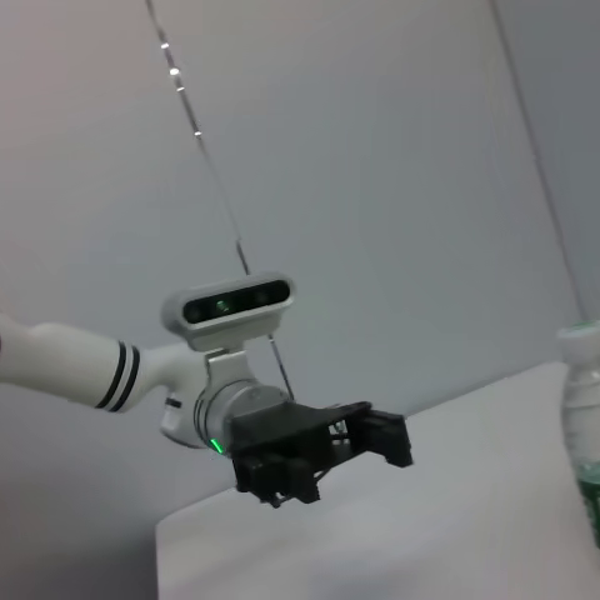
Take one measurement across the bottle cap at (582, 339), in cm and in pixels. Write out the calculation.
Physical size: about 2.5 cm
Edges: (578, 324), (590, 361)
Apparent size = sqrt((590 - 578)^2 + (361 - 324)^2) = 39 px
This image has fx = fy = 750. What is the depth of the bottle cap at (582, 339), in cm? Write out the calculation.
Distance = focal length * physical size / apparent size = 750 * 2.5 / 39 = 48.1 cm
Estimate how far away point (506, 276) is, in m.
1.007
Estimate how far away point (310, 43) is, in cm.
90.8
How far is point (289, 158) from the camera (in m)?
0.922
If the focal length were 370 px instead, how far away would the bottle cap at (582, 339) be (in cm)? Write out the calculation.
Distance = focal length * physical size / apparent size = 370 * 2.5 / 39 = 23.7 cm
